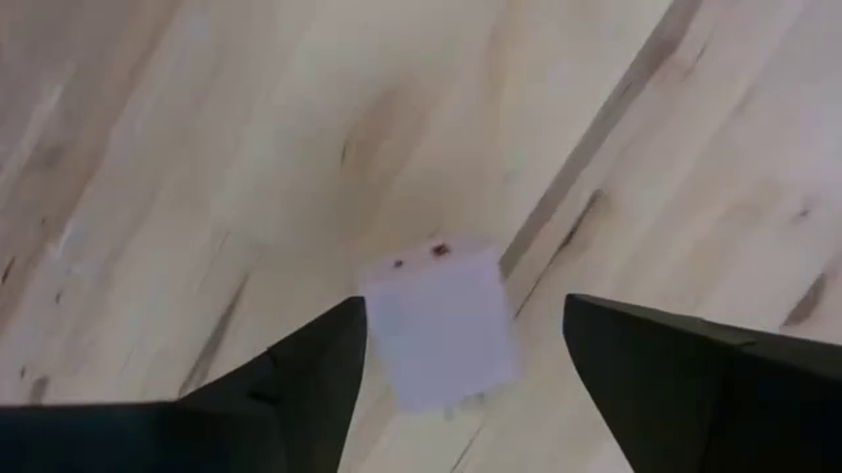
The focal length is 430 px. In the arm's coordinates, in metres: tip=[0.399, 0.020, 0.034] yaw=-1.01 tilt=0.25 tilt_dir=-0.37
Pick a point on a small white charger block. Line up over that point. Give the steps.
Small white charger block: pixel (434, 322)
Spot straight below the gripper: (454, 298)
Gap right in the image: about -0.005 m
Gap up in the image: about -0.006 m
Image right, in the arm's axes = (cos(yaw), sin(yaw)) = (cos(-1.01), sin(-1.01)) = (0.532, -0.847)
Image up, in the arm's axes = (-sin(yaw), cos(yaw)) = (0.847, 0.532)
Move = gap right * image right + gap up * image up = -0.005 * (0.532, -0.847) + (-0.006) * (0.847, 0.532) = (-0.008, 0.001) m
New position = tip + move = (0.399, 0.020) + (-0.008, 0.001) = (0.391, 0.021) m
Length of the move = sqrt((-0.008)^2 + 0.001^2) = 0.008 m
Lined up before moving (within 0.02 m)? 0.008 < 0.02, so yes
